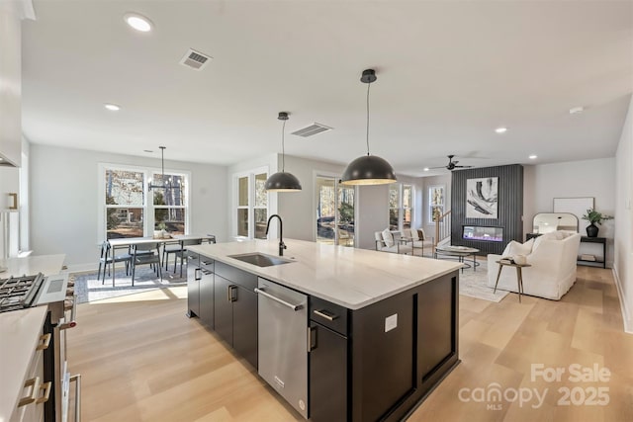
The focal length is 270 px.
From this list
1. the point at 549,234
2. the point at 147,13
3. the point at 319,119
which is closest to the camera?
the point at 147,13

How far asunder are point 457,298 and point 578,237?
401cm

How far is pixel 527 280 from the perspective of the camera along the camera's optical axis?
13.8ft

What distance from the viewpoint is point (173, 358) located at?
250 centimetres

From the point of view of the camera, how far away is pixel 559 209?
7039 millimetres

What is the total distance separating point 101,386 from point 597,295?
646cm

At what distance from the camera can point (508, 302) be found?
389cm

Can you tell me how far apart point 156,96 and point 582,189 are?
9.14m

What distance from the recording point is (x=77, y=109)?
129 inches

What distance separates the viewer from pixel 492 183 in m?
7.74

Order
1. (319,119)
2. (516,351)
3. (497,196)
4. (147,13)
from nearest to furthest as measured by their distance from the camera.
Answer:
1. (147,13)
2. (516,351)
3. (319,119)
4. (497,196)

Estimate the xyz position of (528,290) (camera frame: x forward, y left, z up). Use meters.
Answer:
(4.22, -3.29, -1.23)

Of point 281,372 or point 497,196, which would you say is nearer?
point 281,372

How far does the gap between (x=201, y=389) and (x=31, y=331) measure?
52.6 inches

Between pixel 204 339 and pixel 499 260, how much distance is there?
14.3 feet

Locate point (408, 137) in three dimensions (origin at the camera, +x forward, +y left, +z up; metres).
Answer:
(4.63, -1.58, 1.25)

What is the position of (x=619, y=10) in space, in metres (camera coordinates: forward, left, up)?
(1.66, -1.85, 1.22)

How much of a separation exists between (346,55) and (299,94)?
0.85 m

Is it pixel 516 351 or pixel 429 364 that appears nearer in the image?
pixel 429 364

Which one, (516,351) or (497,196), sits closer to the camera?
(516,351)

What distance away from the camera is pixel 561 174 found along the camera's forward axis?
277 inches

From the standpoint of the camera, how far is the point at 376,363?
5.17 ft

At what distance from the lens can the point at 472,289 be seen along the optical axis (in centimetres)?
451
